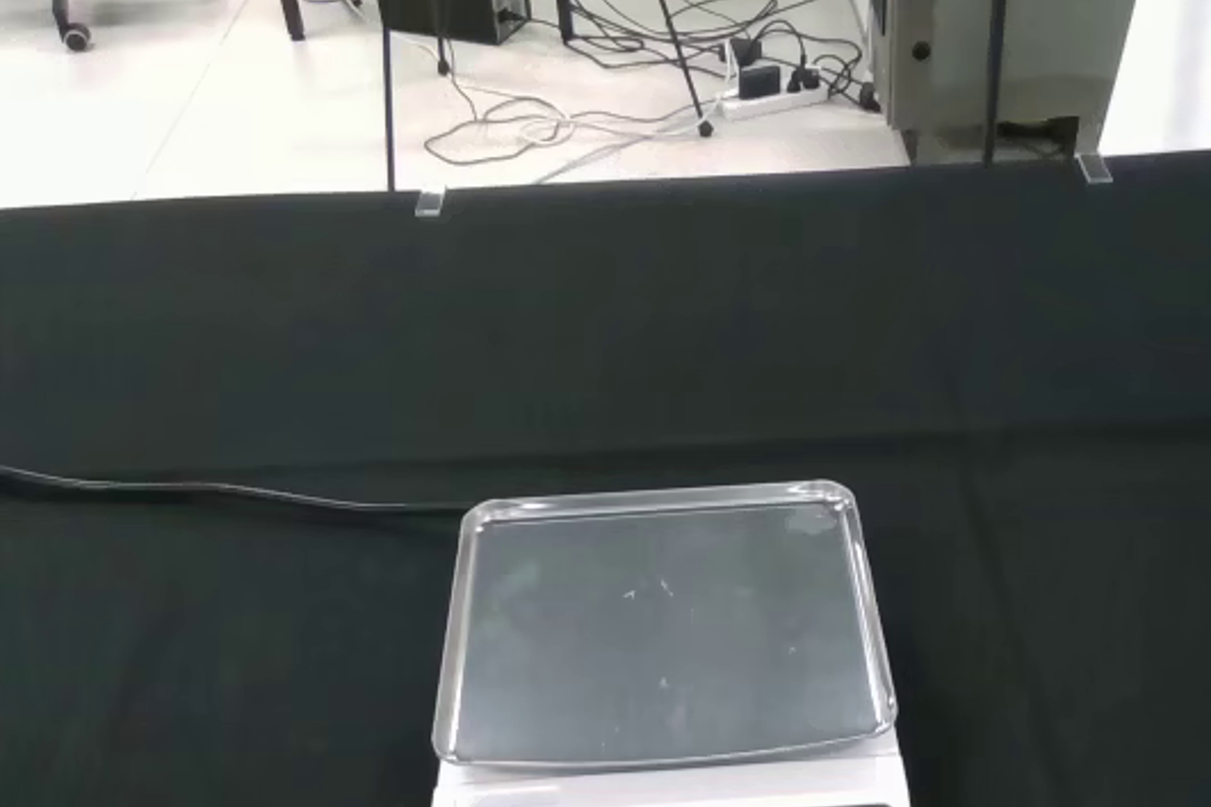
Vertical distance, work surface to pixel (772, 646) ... 6.9 cm.
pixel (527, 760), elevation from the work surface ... 6.5 cm.
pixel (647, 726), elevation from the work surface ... 6.7 cm.
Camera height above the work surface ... 50.2 cm.
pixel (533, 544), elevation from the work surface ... 7.0 cm.
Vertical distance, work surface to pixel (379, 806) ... 0.0 cm.
